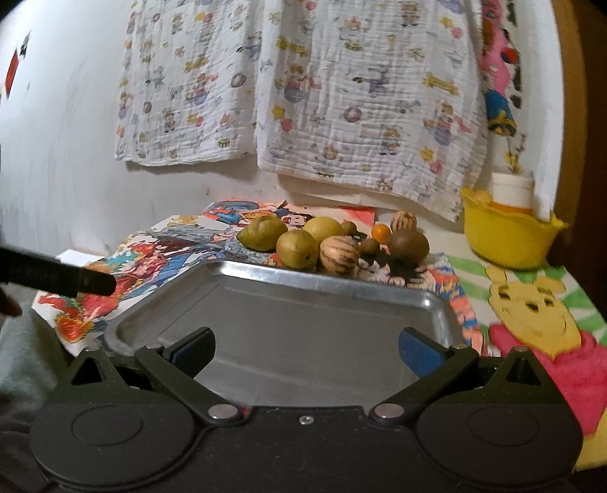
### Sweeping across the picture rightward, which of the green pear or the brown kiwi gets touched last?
The brown kiwi.

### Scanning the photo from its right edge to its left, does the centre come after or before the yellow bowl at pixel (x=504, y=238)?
After.

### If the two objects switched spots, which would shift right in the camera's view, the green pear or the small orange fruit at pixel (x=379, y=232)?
The green pear.

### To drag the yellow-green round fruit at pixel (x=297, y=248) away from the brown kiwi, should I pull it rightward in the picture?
No.

